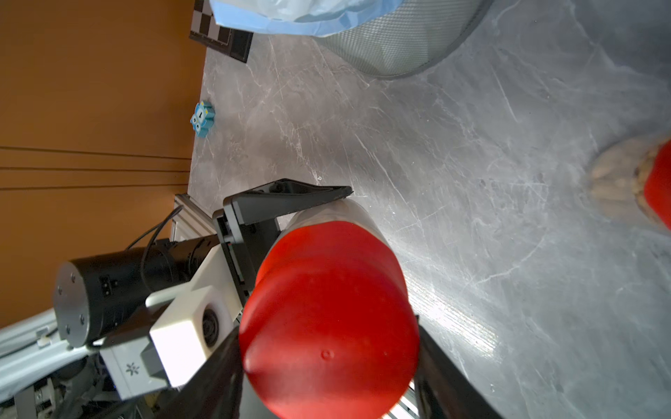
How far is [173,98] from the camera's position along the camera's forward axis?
56.0 centimetres

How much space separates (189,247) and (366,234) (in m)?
0.19

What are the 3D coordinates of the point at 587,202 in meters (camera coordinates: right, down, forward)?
(0.256, -0.002, 0.232)

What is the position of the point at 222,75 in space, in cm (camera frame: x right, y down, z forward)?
(-23.7, -26.9, 52.4)

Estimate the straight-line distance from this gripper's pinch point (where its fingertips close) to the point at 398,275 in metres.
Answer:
0.04

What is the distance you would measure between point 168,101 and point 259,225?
0.55m

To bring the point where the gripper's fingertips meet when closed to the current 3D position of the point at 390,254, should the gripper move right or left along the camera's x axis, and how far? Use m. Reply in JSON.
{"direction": "right", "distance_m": 0.026}

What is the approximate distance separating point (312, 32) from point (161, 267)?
210 mm

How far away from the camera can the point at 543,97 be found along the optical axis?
243 mm

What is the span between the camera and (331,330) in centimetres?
7.5

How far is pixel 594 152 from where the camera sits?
0.744 ft

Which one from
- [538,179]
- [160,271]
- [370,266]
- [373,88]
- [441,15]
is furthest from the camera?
[373,88]

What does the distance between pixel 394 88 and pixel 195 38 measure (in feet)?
1.49

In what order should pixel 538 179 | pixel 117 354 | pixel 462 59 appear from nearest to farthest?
pixel 117 354
pixel 538 179
pixel 462 59

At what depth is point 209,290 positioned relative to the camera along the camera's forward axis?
0.411 ft

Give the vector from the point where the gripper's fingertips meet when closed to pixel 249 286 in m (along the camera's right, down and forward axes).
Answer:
(-0.060, 0.007, 0.080)

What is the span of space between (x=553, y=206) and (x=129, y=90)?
737 millimetres

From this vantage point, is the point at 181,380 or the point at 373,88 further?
the point at 373,88

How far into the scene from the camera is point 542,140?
0.25m

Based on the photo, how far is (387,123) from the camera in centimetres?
33.3

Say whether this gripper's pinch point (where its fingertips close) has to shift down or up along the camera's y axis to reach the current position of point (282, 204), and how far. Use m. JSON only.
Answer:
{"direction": "up", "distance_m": 0.051}

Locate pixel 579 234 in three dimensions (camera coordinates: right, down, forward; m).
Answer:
(0.254, 0.029, 0.237)

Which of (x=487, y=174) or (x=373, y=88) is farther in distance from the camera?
(x=373, y=88)

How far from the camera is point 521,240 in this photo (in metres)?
0.26

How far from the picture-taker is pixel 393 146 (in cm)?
33.1

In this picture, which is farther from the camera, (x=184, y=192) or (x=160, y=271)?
(x=184, y=192)

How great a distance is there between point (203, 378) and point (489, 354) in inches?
13.62
